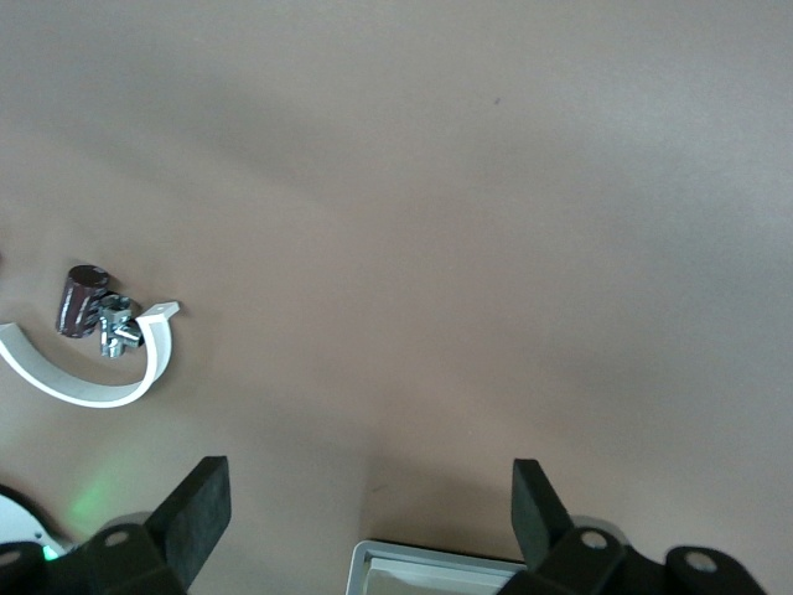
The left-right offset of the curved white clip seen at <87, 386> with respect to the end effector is 0.295m to the left.
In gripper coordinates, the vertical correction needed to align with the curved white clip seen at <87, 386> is 0.045m down.
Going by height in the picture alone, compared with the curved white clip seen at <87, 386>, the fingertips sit lower.
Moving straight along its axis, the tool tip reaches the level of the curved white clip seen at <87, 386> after 0.296m.
